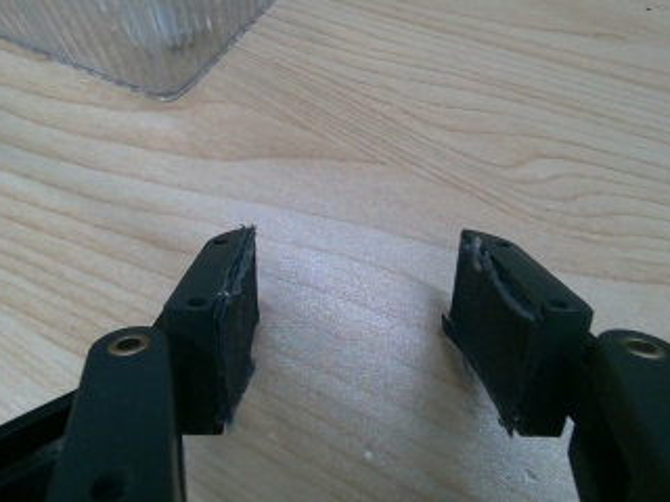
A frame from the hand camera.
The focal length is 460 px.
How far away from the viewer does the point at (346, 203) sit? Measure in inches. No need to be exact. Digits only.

5

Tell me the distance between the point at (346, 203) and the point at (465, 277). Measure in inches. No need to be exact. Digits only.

2

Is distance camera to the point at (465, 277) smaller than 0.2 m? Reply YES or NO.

YES

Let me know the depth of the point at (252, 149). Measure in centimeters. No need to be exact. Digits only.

13

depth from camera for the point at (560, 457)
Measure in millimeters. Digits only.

96

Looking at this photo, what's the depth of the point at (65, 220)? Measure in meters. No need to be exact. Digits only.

0.12

